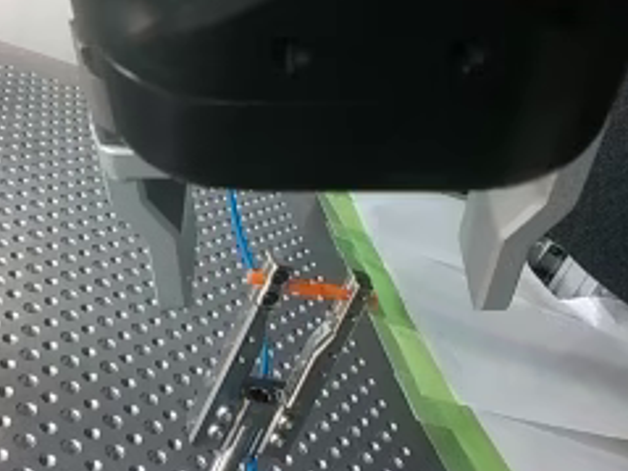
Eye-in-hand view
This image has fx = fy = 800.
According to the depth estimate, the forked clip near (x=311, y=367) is 223 mm from the camera.
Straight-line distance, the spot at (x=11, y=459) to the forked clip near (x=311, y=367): 175 mm.
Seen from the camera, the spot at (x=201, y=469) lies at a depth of 371 mm.
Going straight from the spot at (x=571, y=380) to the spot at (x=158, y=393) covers 379 mm.
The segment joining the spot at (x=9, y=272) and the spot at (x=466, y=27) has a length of 413 mm.
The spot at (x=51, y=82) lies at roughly 731 mm from the camera.
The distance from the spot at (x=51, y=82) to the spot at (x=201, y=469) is 478 mm.
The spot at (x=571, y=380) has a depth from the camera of 652 mm.
